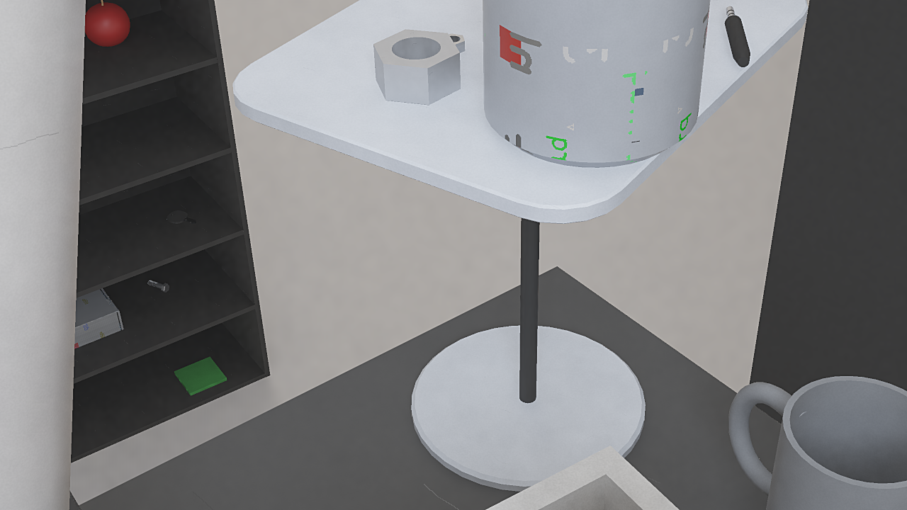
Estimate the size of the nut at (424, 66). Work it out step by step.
Real span ~ 3.4 cm
Opposite edges: (375, 66), (459, 66)
Span in the image = 459 - 375 = 84 px
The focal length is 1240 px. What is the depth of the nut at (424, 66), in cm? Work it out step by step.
Distance from the camera = focal length * real span / span in the image = 1240 * 3.4 / 84 = 50.2 cm
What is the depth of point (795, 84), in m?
2.679
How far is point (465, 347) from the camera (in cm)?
71.7
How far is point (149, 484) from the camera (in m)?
0.647
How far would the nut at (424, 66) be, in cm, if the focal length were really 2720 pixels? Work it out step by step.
Distance from the camera = focal length * real span / span in the image = 2720 * 3.4 / 84 = 110.1 cm
